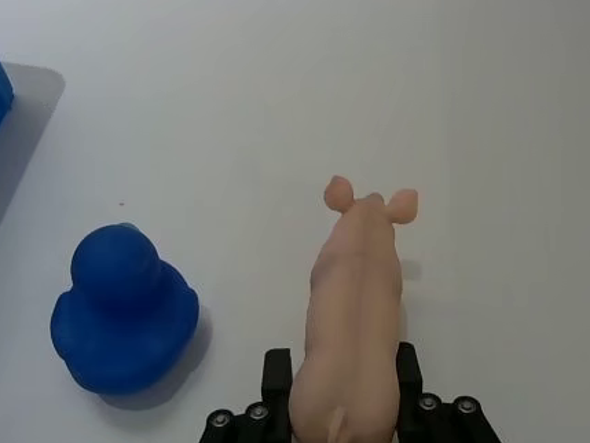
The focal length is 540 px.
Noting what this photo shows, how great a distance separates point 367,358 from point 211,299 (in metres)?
0.077

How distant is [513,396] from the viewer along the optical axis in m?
0.187

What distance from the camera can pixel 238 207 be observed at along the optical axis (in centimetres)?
23.2

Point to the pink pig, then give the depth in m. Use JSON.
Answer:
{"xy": [352, 297], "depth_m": 0.161}

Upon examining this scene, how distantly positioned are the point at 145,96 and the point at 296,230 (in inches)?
4.24

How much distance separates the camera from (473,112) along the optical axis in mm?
270

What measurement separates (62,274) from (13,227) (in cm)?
3.2

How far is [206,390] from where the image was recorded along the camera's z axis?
0.186 meters

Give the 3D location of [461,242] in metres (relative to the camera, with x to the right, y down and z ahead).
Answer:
(0.070, 0.009, 0.224)

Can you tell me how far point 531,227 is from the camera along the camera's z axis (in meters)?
0.229

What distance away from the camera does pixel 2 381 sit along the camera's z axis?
0.186 meters

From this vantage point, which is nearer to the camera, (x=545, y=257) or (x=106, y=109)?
(x=545, y=257)

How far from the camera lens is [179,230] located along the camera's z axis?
0.225m

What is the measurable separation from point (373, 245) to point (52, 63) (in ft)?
0.669

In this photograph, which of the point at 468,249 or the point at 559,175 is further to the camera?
the point at 559,175

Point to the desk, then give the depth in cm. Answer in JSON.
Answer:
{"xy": [575, 103], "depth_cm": 27.6}

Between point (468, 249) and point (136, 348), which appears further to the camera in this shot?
point (468, 249)

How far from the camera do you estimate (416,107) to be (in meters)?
0.271

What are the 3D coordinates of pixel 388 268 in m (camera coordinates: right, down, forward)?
(0.029, 0.015, 0.169)
